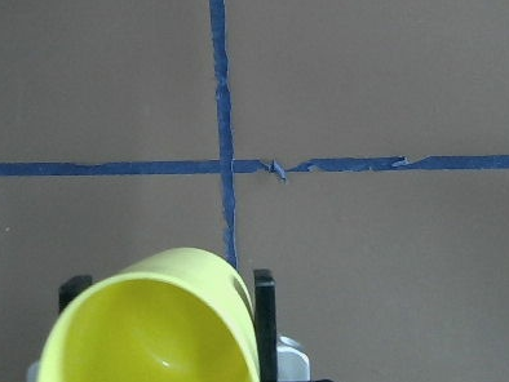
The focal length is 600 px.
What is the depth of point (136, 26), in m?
0.41
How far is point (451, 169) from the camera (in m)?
0.41
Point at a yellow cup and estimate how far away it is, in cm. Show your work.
Location: (156, 341)
Endpoints: (49, 334), (253, 334)
Size in the image = 253 - 49 = 204 px
True size ≈ 6.9 cm
Depth = focal length × true size / size in the image = 600 × 6.9 / 204 = 20.3 cm
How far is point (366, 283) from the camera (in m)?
0.44
